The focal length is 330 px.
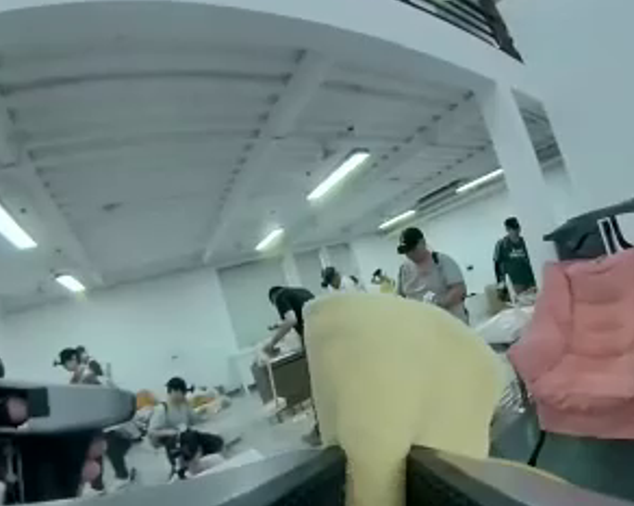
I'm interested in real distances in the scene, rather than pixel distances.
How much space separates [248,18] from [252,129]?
1.38m

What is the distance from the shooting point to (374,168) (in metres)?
4.28

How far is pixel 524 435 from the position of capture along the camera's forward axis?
1353 mm

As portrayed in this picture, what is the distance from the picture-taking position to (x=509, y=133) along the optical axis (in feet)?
7.60

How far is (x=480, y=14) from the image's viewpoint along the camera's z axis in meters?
2.98

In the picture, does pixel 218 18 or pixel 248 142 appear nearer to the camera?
pixel 218 18

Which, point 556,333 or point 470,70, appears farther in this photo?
point 470,70

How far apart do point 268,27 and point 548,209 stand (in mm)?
2315

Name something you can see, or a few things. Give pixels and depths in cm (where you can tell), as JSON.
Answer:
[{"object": "cloth", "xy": [385, 374]}, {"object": "pink armchair", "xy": [598, 342], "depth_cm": 108.1}]

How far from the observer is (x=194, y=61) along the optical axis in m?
1.82

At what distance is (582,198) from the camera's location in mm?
2456

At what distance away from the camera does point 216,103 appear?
7.449ft

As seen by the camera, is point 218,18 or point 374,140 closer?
point 218,18

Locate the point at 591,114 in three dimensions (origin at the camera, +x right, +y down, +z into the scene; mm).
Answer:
(2451, -1371, 2252)

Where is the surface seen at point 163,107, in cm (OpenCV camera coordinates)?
(-106.0, -98.5, 212.6)

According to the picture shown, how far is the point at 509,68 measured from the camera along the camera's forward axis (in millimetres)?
2486

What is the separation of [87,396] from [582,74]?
3.76 meters

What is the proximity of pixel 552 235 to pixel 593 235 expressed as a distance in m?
0.27
